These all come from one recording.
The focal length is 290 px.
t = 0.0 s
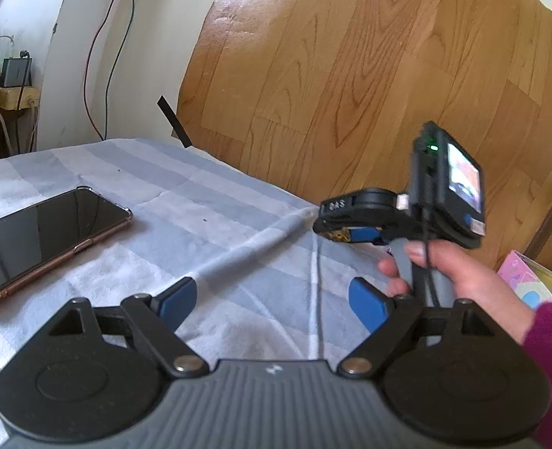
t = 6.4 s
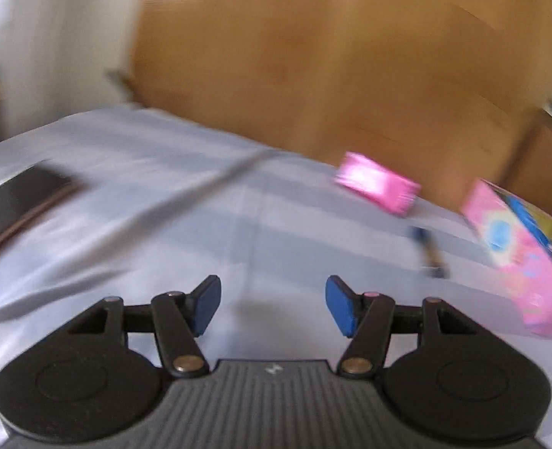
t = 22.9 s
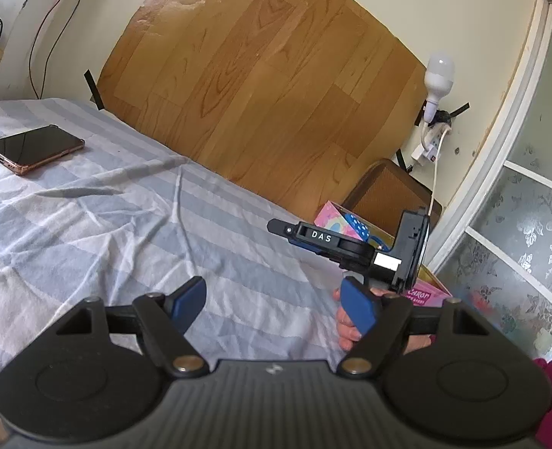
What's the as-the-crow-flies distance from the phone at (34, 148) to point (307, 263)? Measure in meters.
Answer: 0.441
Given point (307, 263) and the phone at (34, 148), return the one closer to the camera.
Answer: phone at (34, 148)
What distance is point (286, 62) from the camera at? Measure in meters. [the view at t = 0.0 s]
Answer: 0.376
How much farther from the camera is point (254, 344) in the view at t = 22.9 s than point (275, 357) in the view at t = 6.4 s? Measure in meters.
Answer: 0.099
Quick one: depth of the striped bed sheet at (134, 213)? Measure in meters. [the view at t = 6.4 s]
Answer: 0.195
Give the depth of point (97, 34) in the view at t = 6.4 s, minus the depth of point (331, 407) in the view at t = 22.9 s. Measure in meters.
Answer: 0.319
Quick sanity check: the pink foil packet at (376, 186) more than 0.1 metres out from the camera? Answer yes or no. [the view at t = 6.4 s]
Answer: Yes.
